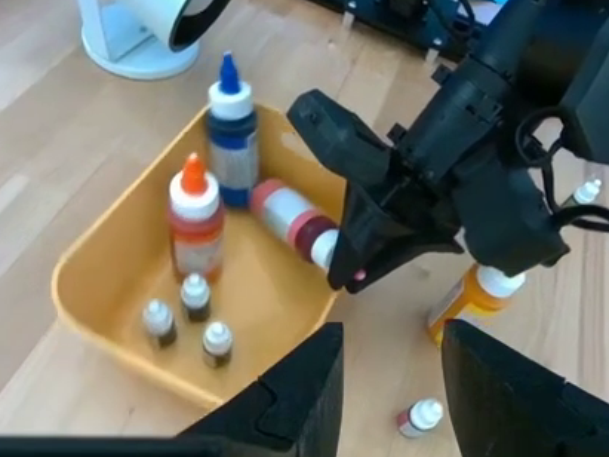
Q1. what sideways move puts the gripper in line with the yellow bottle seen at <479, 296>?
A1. For the yellow bottle seen at <479, 296>: 7.8 cm right.

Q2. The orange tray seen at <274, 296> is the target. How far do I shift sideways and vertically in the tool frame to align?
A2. The alignment correction needed for the orange tray seen at <274, 296> in the tool frame is 6.4 cm left and 9.1 cm down.

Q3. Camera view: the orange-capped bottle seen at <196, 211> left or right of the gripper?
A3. Left, that's it.

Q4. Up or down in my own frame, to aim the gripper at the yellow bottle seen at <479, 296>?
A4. In the tool frame, pointing straight at the yellow bottle seen at <479, 296> requires the gripper to move down.

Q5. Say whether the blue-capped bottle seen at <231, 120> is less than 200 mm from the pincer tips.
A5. no

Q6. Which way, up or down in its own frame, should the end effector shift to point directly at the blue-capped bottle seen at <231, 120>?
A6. To aim directly at the blue-capped bottle seen at <231, 120>, the end effector must shift, in its own frame, up.

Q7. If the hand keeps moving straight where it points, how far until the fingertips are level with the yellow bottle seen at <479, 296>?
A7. 19.7 cm.

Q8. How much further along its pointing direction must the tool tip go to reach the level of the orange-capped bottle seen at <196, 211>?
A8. Looks like 17.5 cm.

